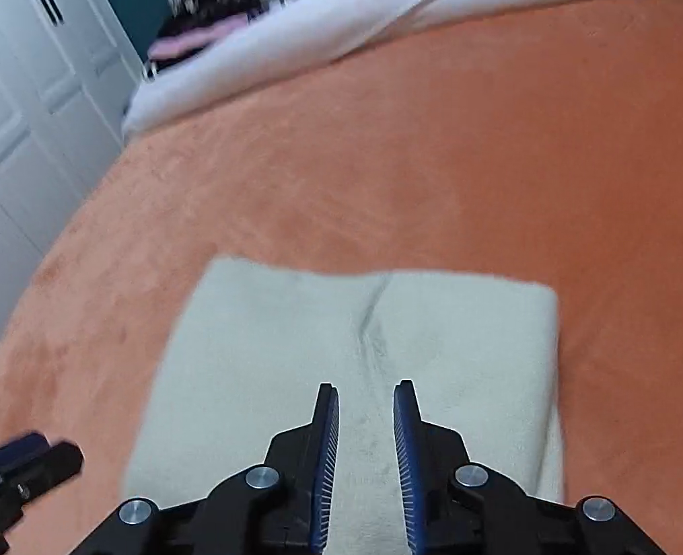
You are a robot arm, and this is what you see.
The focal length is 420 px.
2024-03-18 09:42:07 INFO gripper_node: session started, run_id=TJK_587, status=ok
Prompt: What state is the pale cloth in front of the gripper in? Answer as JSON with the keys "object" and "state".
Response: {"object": "pale cloth", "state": "folded"}

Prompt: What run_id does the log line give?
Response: TJK_587

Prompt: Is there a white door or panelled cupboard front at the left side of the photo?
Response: Yes, there is.

Prompt: What is the depth separation between the orange bed at (668, 218) and the spot at pixel (172, 34), the farther of the two? Reply in plain English.
Response: Taking the orange bed at (668, 218) as the reference, the spot at pixel (172, 34) is farther away by 843 millimeters.

Prompt: From this vantage point, how far off is the spot at pixel (399, 64)? Reply in plain English.
Response: Relative to the camera, the spot at pixel (399, 64) sits at a depth of 702 millimeters.

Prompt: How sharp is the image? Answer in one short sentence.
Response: The image is somewhat soft, with little fine detail in the background.

